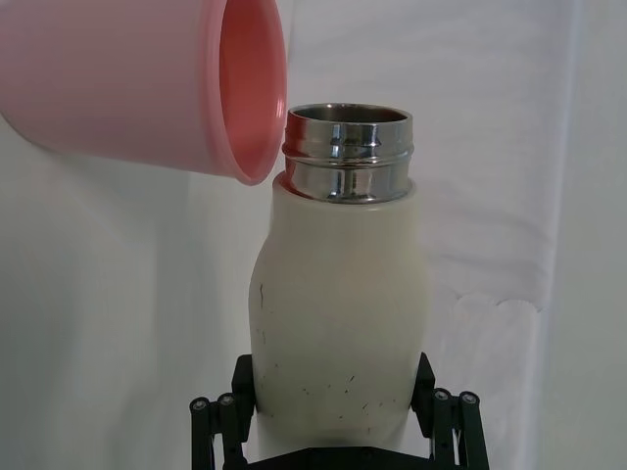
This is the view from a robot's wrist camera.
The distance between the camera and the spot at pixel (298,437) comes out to 0.143 m.
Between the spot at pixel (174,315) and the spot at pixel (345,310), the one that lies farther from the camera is the spot at pixel (174,315).
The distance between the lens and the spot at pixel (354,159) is 0.109 m.
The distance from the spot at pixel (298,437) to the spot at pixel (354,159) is 0.104 m.
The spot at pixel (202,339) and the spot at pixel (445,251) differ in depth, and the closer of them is the spot at pixel (202,339).
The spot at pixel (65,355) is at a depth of 0.163 m.
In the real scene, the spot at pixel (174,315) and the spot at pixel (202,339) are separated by 0.051 m, point to point.
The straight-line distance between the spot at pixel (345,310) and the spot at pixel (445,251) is 0.297 m.
